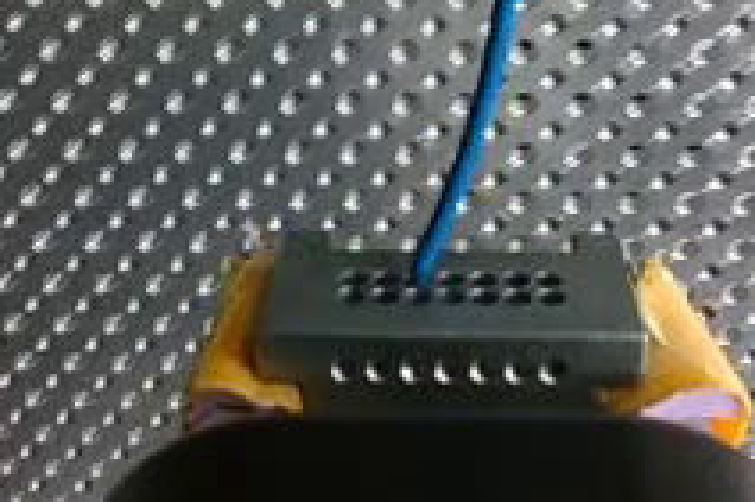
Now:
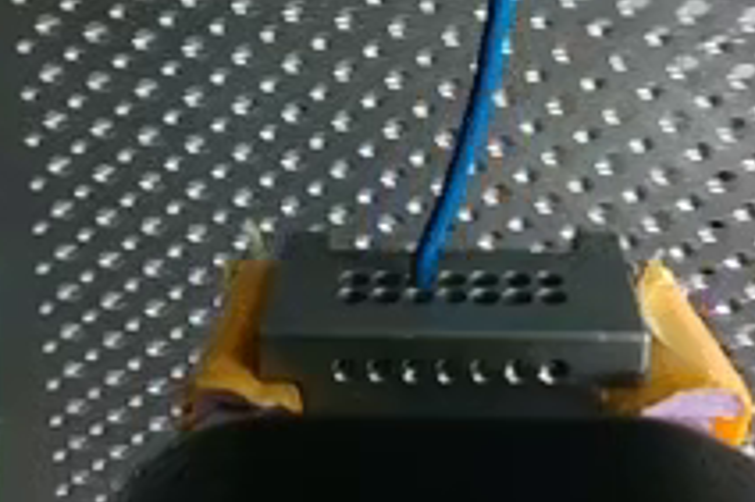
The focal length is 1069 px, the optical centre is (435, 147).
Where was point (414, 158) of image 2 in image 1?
[131, 23]
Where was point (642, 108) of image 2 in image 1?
out of view
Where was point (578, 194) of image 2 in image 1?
[316, 34]
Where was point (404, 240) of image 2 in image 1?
[142, 117]
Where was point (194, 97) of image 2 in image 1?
out of view
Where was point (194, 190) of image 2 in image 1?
out of view
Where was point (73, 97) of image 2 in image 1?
out of view
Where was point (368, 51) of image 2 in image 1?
out of view
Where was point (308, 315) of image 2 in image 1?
on the gripper
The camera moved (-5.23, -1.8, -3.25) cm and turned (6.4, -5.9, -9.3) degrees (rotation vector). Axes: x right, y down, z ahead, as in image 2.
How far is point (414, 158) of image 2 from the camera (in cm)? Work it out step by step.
Same point in image 1: (131, 23)
Lens distortion: small
With the camera's turn undone = (131, 23) rotated by (-6.4, 5.9, 9.3) degrees = (262, 107)
Disparity in x = 262 - 414 = -152 px
Pixels from centre = 262 - 435 = -173 px
Depth = (focal length * move right - pixels from centre * move ahead) / disparity = (1069 * (-5.23) - (-173) * (-3.25)) / (-152) = (-5590.87 - 562.25) / (-152) = -6153.12 / (-152) = 40.5 cm
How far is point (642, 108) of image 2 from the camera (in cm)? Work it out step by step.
Same point in image 1: out of view, so can't triangulate
Estimated depth ~ 37.9 cm
